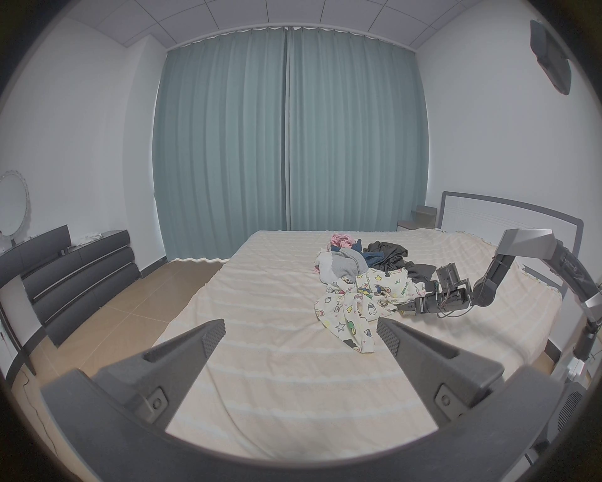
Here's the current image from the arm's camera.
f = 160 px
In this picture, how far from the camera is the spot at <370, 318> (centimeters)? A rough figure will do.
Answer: Roughly 43 cm.
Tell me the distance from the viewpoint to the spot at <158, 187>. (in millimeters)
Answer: Roughly 1478 mm from the viewpoint.
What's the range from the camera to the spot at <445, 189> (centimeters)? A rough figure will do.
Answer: The spot at <445, 189> sits about 136 cm away.
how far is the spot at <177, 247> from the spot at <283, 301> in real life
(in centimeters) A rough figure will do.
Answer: Around 193 cm, point to point.
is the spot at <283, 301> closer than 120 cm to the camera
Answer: yes
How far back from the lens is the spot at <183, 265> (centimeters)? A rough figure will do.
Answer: 171 cm, roughly.
